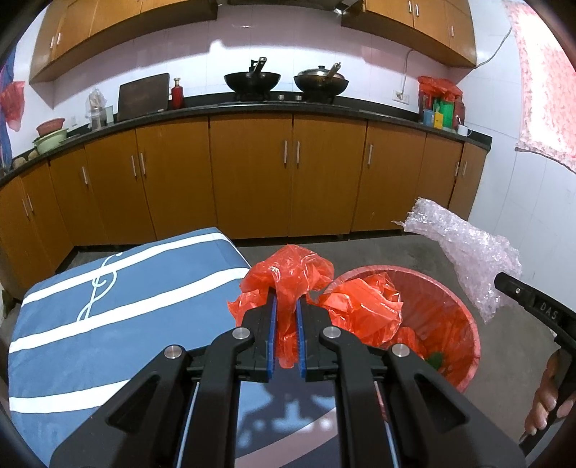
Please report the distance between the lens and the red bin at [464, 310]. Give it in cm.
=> Maybe 28cm.
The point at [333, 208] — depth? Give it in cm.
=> It's roughly 119cm from the lens.
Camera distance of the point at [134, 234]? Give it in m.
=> 1.08m.
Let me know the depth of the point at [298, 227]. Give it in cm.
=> Roughly 122cm from the viewpoint.
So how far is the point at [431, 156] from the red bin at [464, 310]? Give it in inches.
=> Looks like 45in.
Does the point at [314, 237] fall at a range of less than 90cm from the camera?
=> nope
